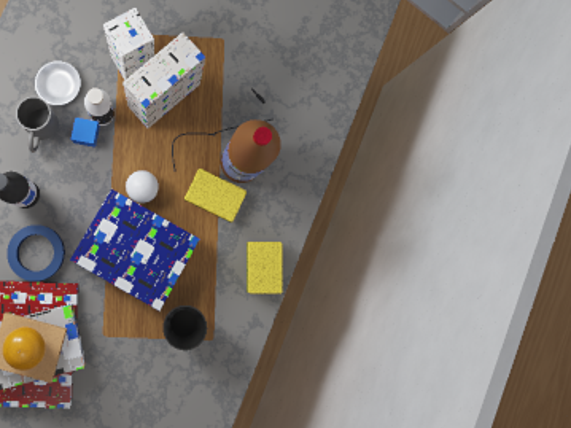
camera range to the sponge located at (215,194) (metres): 1.4
distance from camera to the bottle located at (250,150) (metres): 1.1
true distance the mug located at (34,118) to the spot at (142,245) (metres): 0.4
estimated depth of the mug located at (34,118) (metres): 1.3
range to the spot at (16,236) (metres): 1.3
measured depth of the spot at (288,344) (metres): 2.0
the spot at (75,311) camera depth (metres): 1.3
